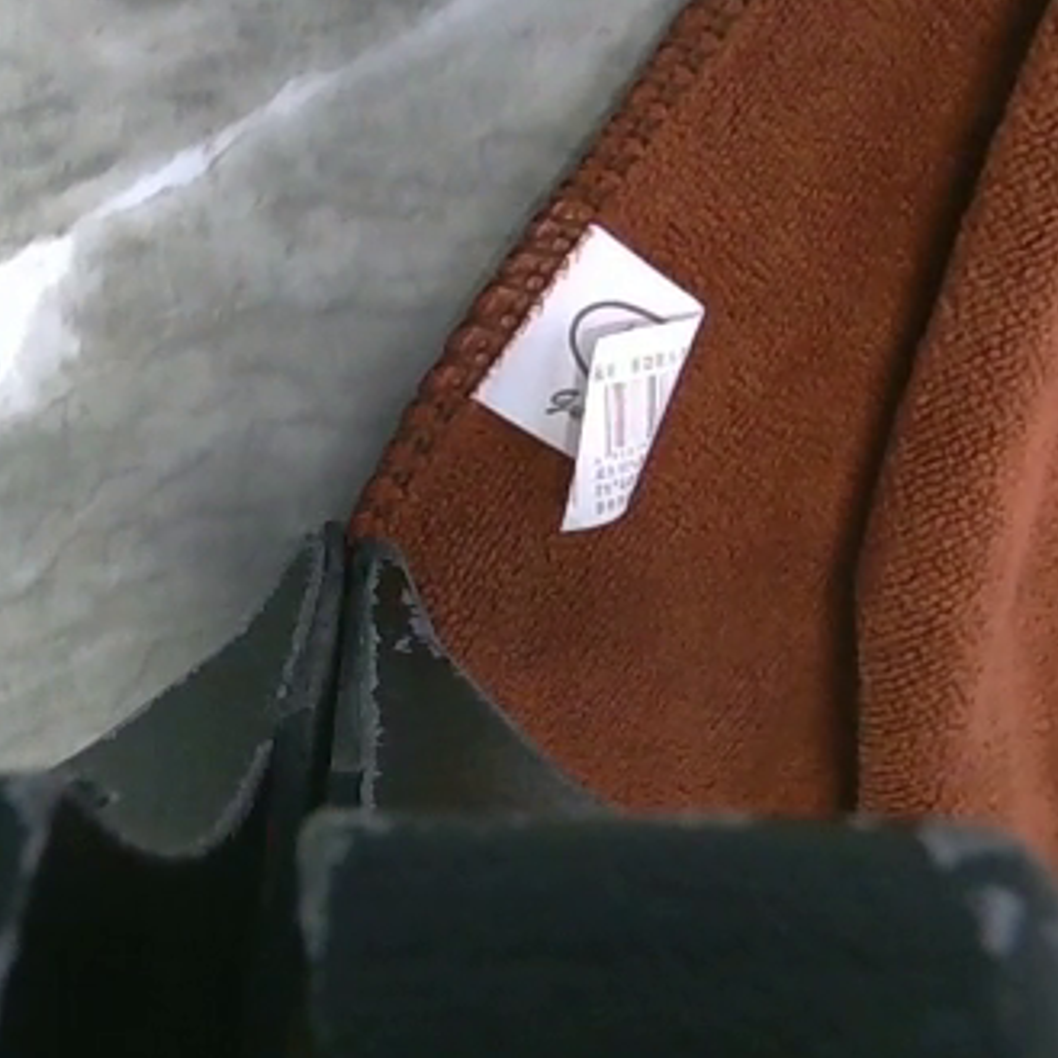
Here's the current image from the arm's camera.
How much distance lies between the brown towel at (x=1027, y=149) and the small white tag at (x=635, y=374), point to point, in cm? roughly 5.4 centimeters
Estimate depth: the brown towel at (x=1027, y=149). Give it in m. roughly 0.149 meters
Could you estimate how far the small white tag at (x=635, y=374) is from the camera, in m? roughly 0.152 meters
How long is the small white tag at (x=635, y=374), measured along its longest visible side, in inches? roughly 1.0 inches
